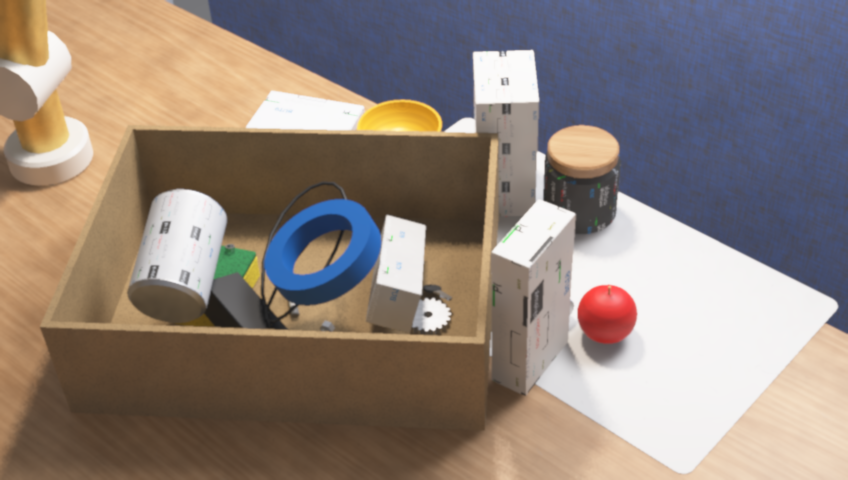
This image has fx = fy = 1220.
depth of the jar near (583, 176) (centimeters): 128
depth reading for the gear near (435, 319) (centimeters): 124
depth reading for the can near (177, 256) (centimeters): 113
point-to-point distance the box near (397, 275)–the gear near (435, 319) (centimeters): 10
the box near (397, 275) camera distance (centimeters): 116
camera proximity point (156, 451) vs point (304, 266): point (156, 451)
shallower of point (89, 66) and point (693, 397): point (693, 397)
